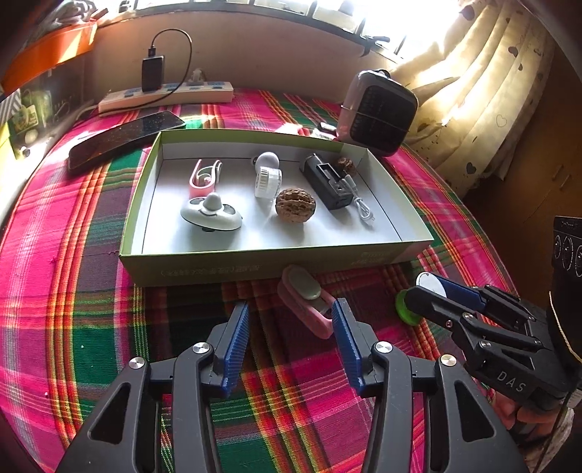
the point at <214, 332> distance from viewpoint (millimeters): 89
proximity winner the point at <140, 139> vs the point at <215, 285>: point at <215, 285>
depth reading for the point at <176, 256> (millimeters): 104
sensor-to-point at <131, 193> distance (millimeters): 161
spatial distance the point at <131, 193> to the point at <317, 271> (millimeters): 175
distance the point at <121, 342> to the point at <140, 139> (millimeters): 220
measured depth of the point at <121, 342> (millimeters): 97
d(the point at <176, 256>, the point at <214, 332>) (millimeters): 43
